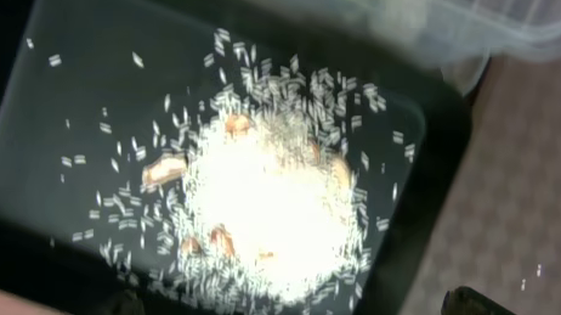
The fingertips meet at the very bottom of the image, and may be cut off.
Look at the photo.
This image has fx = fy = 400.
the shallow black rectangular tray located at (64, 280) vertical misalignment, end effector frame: Down 3.7in.
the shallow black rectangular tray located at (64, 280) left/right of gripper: Left.
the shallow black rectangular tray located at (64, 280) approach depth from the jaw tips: 4.5in.
